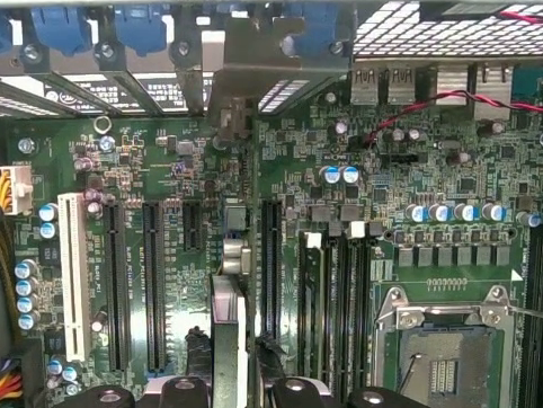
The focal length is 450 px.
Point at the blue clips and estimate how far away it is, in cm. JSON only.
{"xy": [60, 27], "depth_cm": 10.4}
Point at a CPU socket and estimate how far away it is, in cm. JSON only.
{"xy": [443, 360], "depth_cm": 24.1}
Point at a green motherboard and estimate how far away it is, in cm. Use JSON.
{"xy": [156, 161], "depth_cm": 23.0}
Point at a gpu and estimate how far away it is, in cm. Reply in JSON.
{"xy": [229, 333], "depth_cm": 14.9}
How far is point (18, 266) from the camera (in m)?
0.228
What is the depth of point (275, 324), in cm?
23.6
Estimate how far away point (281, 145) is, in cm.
22.9
